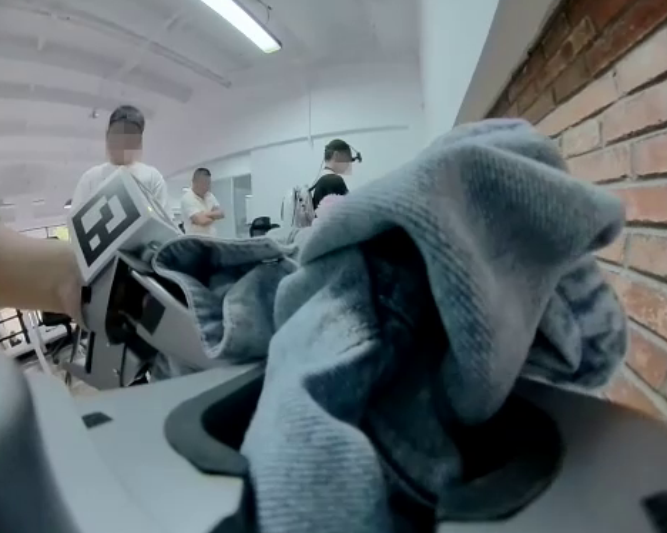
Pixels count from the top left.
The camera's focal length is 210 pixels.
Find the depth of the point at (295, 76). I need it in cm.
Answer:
235.4 centimeters
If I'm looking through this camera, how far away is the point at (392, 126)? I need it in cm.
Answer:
213.8 centimeters
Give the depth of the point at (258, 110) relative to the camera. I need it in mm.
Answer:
2664 millimeters
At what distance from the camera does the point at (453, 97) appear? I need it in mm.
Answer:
596 millimeters
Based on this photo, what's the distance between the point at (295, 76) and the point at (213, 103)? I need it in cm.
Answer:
160.3 centimeters
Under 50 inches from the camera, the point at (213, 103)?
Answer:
No
